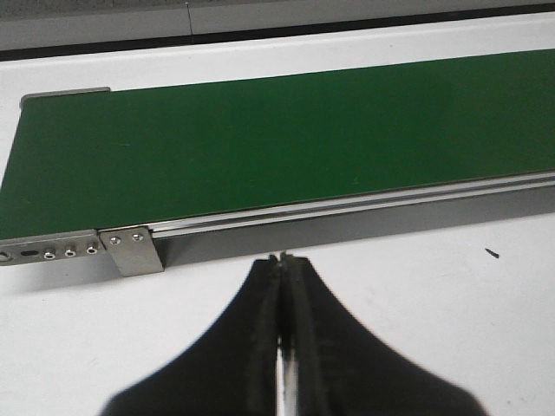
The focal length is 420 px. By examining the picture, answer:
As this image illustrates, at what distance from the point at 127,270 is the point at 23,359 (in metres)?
0.093

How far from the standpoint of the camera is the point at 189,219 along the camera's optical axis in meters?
0.313

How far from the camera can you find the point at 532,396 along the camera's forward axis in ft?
1.010

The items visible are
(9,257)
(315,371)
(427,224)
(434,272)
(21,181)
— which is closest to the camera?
(315,371)

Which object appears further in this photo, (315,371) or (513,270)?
(513,270)

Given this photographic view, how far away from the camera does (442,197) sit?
34.4 cm

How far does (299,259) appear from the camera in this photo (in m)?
0.113

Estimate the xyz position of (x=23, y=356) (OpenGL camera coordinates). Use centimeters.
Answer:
(-18.8, -12.4, -31.6)

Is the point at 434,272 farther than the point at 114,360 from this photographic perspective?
Yes

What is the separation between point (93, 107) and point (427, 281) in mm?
327

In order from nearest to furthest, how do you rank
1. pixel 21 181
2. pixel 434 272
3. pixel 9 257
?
pixel 9 257 < pixel 21 181 < pixel 434 272

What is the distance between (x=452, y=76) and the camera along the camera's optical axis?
1.348 ft

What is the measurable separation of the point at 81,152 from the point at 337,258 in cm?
23.2

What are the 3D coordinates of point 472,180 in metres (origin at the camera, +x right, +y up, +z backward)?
(0.152, 0.006, -0.335)

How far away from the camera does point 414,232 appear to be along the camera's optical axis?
15.39 inches

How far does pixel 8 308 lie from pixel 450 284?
359mm

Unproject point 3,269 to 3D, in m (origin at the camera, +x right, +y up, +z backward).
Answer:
(-0.229, -0.067, -0.358)

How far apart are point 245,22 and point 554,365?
0.487m

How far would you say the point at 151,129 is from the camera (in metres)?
0.365

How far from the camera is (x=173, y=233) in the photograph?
0.320 metres

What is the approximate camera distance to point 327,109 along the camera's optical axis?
383mm

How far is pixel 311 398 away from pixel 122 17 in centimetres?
54.5

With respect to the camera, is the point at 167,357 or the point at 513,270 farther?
the point at 513,270
